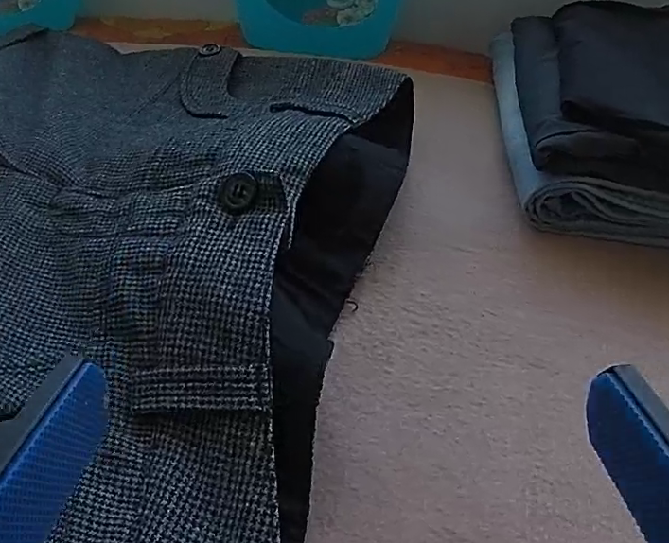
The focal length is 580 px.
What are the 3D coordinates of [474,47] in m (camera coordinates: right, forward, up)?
(0.138, 0.529, 0.216)

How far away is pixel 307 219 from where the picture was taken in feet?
0.91

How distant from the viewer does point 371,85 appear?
36.4 cm

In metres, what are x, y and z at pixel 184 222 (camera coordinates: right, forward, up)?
(-0.064, 0.243, 0.020)

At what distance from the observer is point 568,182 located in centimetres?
30.7

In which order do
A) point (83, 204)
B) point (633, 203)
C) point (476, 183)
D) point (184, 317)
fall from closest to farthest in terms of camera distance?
point (184, 317), point (83, 204), point (633, 203), point (476, 183)

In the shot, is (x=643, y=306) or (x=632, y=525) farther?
(x=643, y=306)

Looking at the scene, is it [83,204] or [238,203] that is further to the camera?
[83,204]

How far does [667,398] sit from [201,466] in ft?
0.68

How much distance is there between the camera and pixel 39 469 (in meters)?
0.08

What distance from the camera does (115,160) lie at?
303mm

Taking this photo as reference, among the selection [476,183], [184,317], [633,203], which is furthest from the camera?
[476,183]

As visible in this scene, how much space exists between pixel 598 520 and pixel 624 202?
0.18 m

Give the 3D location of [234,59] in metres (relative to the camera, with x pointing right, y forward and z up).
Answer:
(-0.075, 0.410, 0.157)

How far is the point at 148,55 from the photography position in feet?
1.44

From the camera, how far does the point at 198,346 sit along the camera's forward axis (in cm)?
20.6

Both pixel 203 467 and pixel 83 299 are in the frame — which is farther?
pixel 83 299

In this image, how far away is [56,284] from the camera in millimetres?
250

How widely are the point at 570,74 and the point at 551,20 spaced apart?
0.18 meters

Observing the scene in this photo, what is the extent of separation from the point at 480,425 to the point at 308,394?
8.1cm

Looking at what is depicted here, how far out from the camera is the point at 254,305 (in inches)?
8.18

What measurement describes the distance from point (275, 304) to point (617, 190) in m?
0.21

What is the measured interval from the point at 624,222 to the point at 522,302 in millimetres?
94
